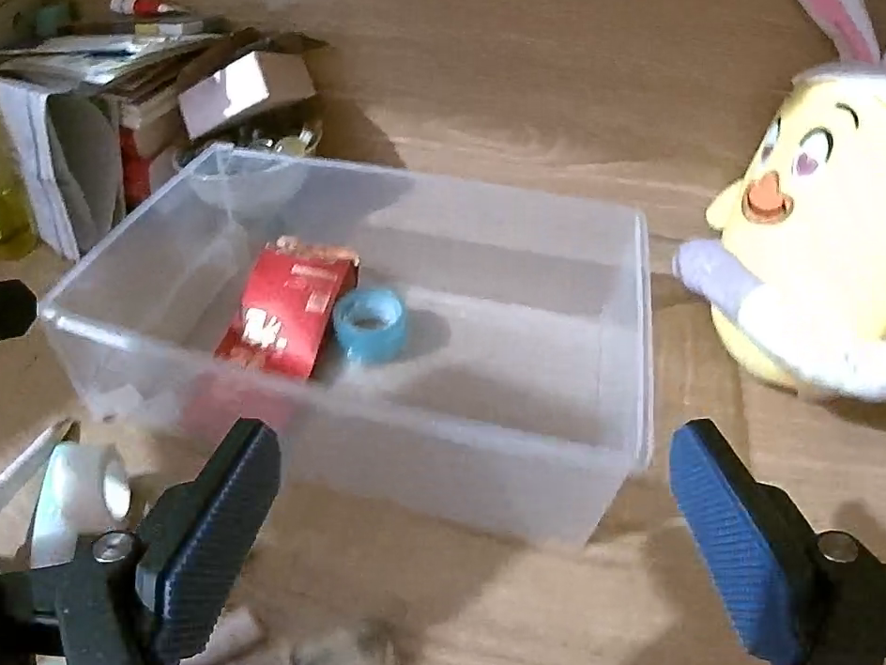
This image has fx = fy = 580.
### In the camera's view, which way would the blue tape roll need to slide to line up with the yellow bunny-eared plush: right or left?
right

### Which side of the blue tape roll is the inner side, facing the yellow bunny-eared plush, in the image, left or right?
right

